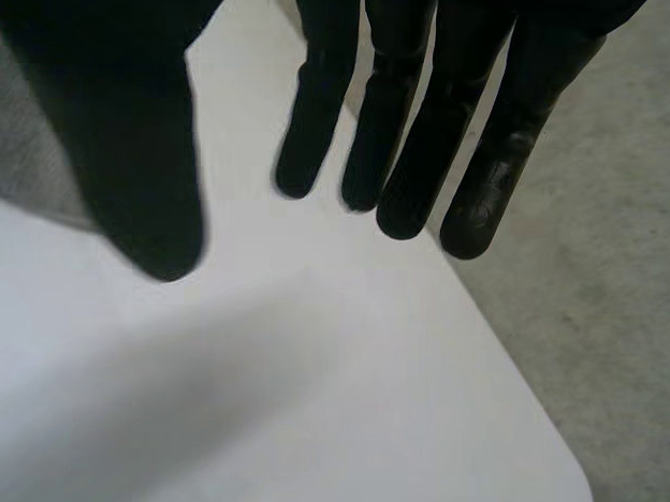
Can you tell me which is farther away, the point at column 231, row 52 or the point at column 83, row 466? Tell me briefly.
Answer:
The point at column 231, row 52 lies farther out.
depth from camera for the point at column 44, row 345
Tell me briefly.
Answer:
Its depth is about 25.0 centimeters.
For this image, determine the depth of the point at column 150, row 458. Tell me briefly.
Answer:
Around 25.4 centimeters.
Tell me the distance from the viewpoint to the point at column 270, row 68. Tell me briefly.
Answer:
Maybe 65.6 centimeters.
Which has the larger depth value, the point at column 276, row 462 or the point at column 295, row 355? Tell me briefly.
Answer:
Probably the point at column 295, row 355.
